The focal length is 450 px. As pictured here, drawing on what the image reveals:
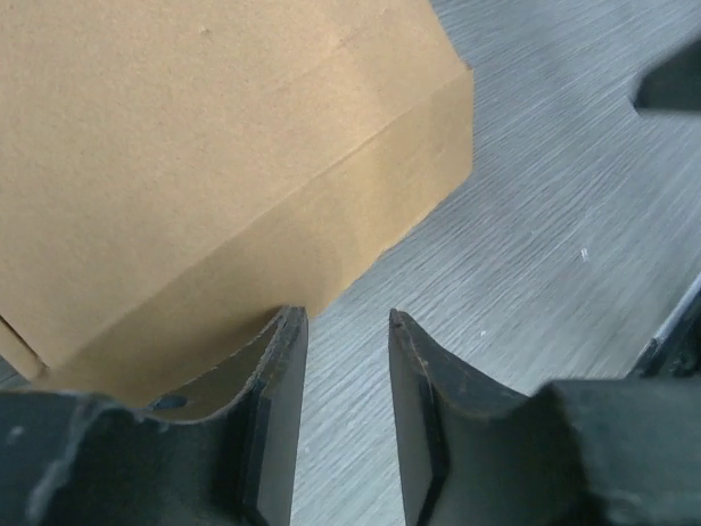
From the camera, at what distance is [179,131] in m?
0.12

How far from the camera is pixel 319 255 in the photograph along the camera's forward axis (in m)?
0.15

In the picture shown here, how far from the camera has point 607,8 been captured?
0.34m

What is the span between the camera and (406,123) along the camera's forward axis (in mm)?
165

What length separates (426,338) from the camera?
0.11 m

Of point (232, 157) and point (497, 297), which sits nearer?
point (232, 157)

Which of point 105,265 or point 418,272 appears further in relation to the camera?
point 418,272

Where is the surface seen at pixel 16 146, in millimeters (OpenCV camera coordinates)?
(-78, -27, 105)

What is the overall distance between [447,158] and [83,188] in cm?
13.6

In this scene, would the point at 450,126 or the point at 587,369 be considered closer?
the point at 450,126

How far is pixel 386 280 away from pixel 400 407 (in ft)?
0.34

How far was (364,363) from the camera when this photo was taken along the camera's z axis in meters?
0.21

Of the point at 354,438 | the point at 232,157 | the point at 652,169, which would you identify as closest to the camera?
the point at 232,157

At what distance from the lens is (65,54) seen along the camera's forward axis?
0.362 feet

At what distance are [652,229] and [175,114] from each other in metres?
0.37

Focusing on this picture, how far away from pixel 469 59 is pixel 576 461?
26.8 cm

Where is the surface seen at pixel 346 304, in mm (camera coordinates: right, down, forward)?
(-2, 19, 207)

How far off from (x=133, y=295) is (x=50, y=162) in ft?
0.12

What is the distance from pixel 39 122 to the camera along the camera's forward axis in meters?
0.11

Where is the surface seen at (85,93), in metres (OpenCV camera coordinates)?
(-0.067, -0.043, 0.112)

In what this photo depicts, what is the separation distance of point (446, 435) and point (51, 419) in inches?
1.99

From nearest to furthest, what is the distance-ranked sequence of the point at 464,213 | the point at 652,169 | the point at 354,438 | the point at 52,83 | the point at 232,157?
the point at 52,83, the point at 232,157, the point at 354,438, the point at 464,213, the point at 652,169

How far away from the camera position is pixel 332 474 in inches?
7.72
